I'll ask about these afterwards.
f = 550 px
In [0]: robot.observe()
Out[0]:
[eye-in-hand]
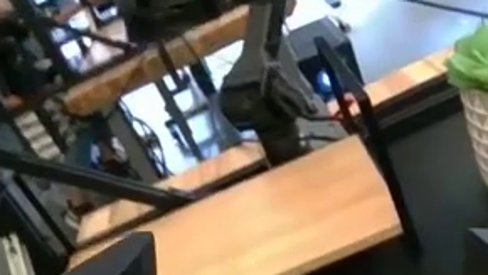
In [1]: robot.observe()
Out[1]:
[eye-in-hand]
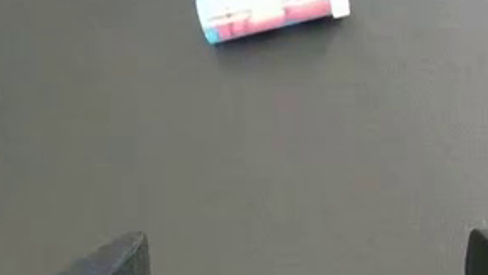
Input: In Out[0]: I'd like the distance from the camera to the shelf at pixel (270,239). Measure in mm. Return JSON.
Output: {"result_mm": 570}
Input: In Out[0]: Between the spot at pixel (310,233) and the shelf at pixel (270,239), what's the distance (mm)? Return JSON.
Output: {"result_mm": 46}
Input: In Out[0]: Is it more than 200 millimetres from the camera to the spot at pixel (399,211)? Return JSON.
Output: {"result": true}
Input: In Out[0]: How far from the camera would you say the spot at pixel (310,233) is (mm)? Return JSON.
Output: {"result_mm": 550}
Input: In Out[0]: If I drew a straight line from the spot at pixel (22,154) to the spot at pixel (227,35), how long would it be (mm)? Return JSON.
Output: {"result_mm": 1073}
